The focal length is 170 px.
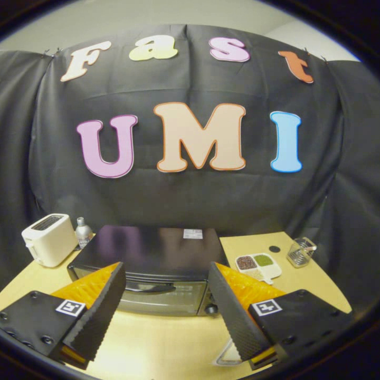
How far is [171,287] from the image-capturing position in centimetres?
25.7

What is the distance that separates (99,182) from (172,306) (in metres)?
0.634

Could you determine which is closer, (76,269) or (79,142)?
(76,269)

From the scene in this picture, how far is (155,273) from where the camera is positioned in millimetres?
274

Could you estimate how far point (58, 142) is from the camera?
0.622m

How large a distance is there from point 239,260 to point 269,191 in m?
0.366

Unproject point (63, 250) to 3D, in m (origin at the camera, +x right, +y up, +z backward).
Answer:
(-0.464, -0.254, -0.478)

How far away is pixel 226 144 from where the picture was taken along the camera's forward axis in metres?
0.652

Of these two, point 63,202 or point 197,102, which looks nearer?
point 197,102

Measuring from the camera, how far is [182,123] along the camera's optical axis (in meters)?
0.621

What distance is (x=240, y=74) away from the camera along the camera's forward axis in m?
0.567

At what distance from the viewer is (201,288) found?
0.264 metres

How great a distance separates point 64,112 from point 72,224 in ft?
2.151

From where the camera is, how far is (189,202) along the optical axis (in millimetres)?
718

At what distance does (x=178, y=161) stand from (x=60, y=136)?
594 mm

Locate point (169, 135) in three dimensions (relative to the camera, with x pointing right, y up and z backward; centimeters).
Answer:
(-7.6, 24.0, -63.4)

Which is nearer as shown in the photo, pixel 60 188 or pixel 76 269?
pixel 76 269
